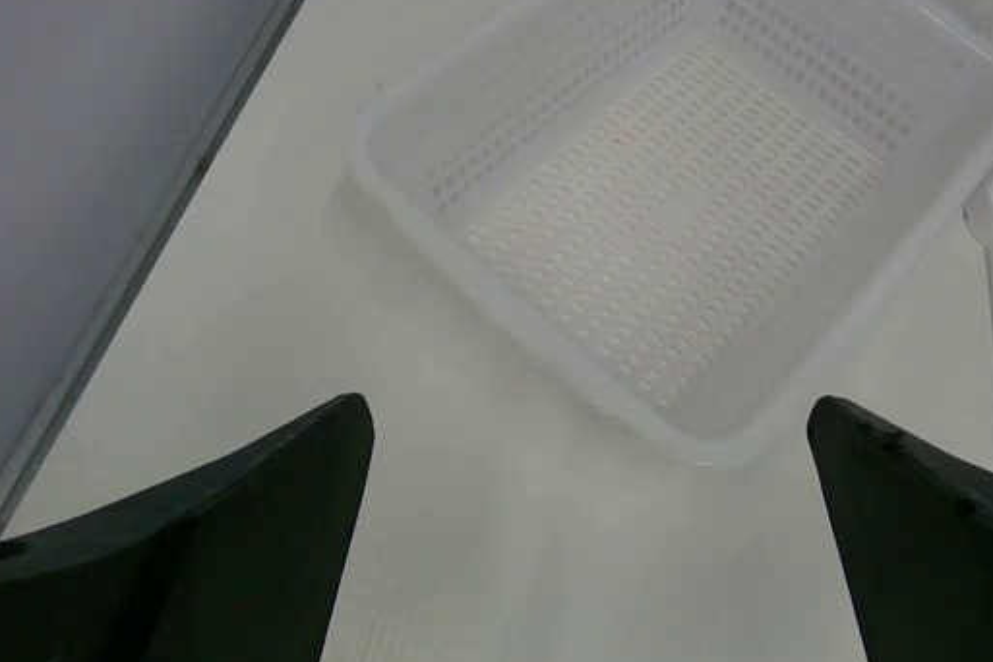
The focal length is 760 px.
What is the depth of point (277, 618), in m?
0.109
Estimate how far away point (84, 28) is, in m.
0.402
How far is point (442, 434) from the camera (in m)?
0.423
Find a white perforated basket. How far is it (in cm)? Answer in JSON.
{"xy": [678, 165], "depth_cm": 51.9}
